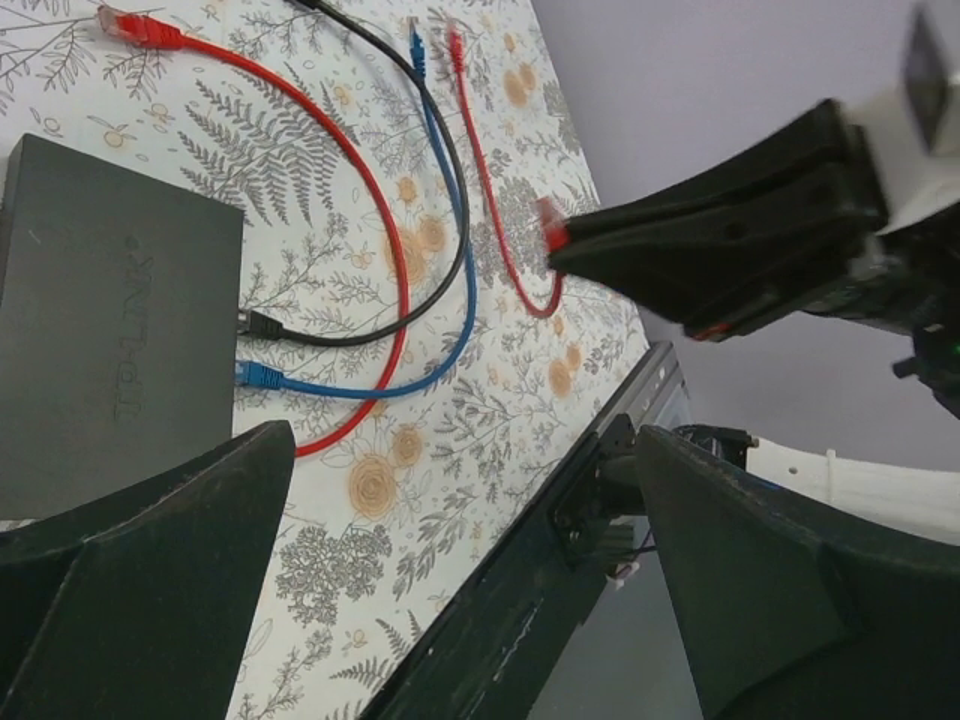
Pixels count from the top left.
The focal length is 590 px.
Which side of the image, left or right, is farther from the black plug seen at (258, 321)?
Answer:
right
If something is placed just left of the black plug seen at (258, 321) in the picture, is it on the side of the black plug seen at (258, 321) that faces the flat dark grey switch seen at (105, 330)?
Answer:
yes
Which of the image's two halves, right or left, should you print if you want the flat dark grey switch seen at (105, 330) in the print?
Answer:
left
